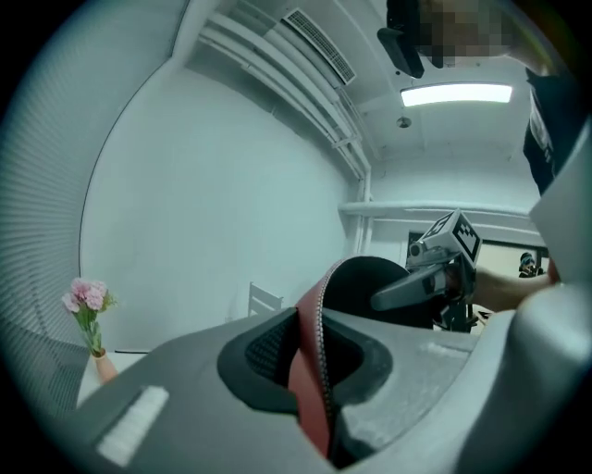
> Depth order question: does the surface at column 251, row 162 come after the surface at column 394, row 199 going away from the camera?
no
> Find the depth of the surface at column 314, row 140. (in m) No need to be exact. Digits only.
1.9
> How far is the surface at column 314, row 140 located from the surface at column 244, row 134 (m)? No need to be exact. Digits only.
1.2
> Estimate depth: the surface at column 231, row 181. (in m) No need to be exact. Digits only.
1.2
> From this vantage point, how far off is the surface at column 363, row 191 (m)? No need to be exact. Digits only.
2.3
> Find the depth of the surface at column 244, row 134. (in m) No need to be exact. Digits only.
1.2
> Say how far the surface at column 339, row 223 is from the surface at column 363, row 191. (in m) No need to be exact. Digits only.
0.8
